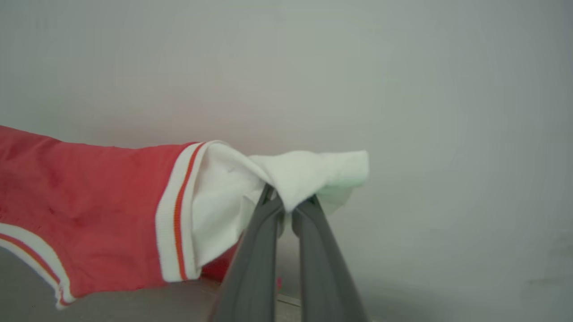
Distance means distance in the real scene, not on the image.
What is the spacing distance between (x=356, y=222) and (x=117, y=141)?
37.7cm

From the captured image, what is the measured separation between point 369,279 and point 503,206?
24.6cm

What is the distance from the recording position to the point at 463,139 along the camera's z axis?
0.759ft

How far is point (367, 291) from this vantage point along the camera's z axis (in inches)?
16.65

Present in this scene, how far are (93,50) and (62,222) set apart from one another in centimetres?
20.0

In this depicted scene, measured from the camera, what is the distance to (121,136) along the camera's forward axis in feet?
1.02

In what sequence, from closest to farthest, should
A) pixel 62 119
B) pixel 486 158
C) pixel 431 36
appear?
pixel 431 36, pixel 486 158, pixel 62 119

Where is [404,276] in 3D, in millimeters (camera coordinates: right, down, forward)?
(213, 210, 380)

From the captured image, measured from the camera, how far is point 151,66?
245mm

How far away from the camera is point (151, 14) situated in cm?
21.4

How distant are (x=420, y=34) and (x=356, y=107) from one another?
0.08m

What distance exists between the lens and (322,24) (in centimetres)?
19.7

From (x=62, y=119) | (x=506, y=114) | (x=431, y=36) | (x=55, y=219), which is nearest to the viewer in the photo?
(x=55, y=219)

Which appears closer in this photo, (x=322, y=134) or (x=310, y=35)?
(x=310, y=35)

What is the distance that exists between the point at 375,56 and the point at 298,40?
74 mm

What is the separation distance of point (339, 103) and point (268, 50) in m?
0.09

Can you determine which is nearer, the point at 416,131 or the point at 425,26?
the point at 425,26

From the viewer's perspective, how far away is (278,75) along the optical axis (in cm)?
22.7

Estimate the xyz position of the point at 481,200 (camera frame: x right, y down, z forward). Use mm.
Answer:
(250, 53, 268)

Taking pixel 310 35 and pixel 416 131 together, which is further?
pixel 416 131

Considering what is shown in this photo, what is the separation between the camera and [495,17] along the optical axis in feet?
0.56

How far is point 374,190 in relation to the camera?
288mm

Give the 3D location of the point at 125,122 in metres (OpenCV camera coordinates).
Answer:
(-0.219, -0.050, 0.295)
